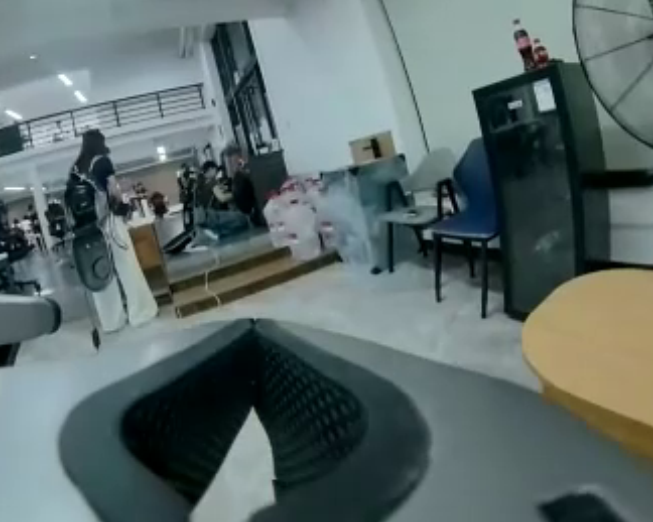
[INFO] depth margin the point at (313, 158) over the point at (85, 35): 6 ft
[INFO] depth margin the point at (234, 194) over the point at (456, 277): 4 ft
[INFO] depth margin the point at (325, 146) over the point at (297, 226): 2 ft
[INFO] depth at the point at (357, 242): 8 ft
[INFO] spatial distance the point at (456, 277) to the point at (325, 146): 7 ft
